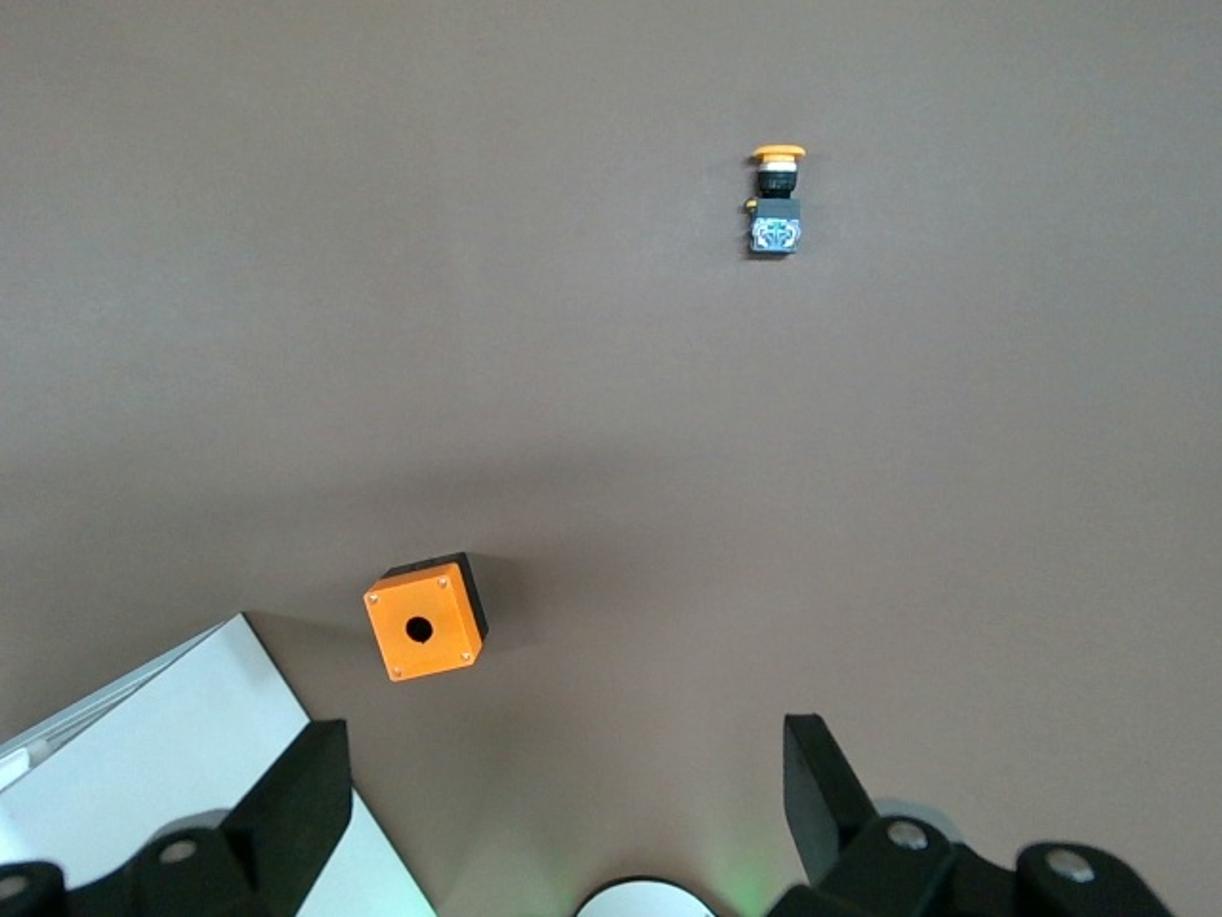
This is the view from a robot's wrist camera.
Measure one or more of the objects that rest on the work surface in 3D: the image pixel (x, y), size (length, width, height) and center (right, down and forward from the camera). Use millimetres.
orange box: [428, 618], [85, 80, 64], [-147, 124, 612] mm

